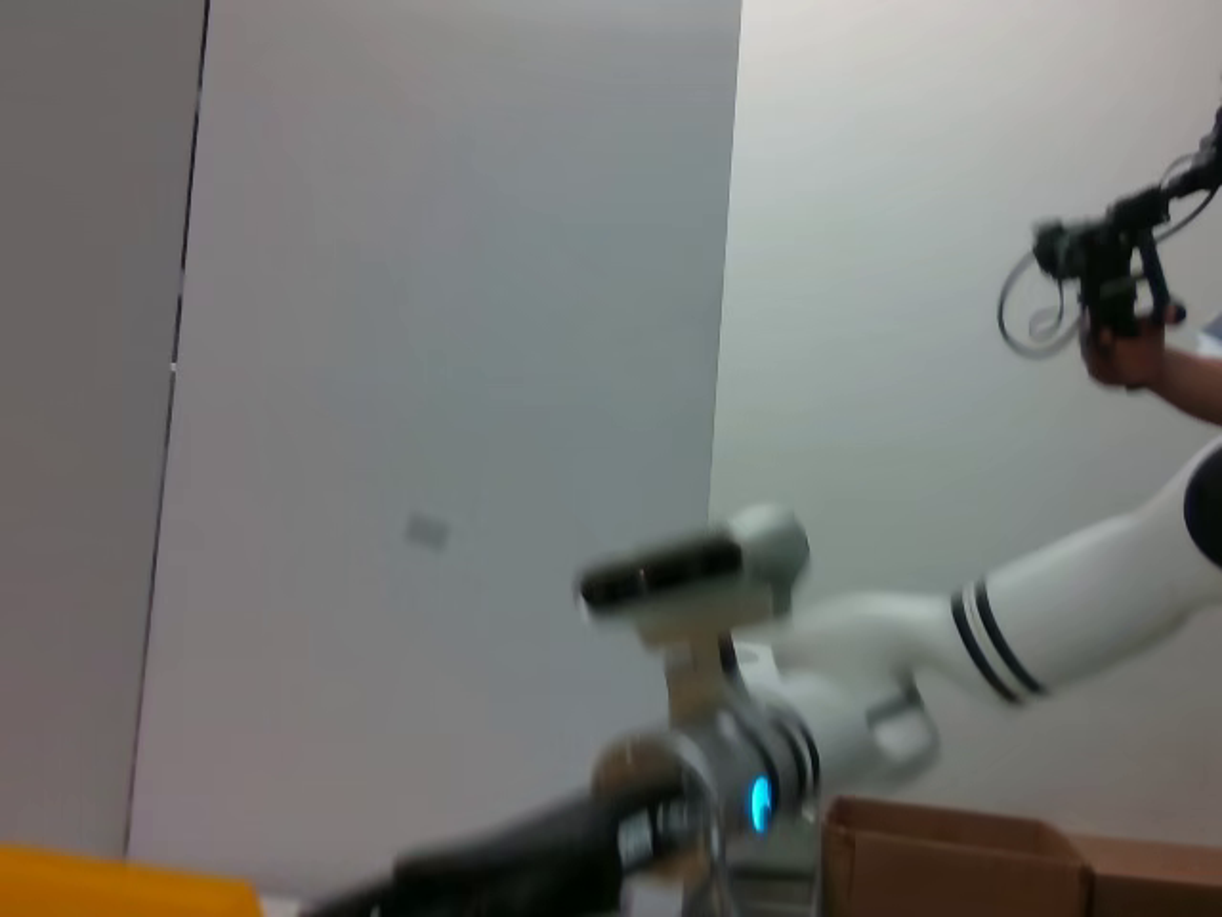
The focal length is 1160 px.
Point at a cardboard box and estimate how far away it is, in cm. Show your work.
Position in the image: (898, 860)
Endpoints: (823, 857), (1083, 857)
Apparent size = 1083 - 823 = 260 px
Actual size: about 51.4 cm
Distance from the camera = focal length * actual size / apparent size = 1160 * 51.4 / 260 = 229.3 cm
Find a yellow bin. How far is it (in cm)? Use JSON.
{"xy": [41, 883], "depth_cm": 47.3}
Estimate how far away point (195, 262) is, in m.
0.854
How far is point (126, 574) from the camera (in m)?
0.808
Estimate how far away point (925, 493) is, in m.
2.383
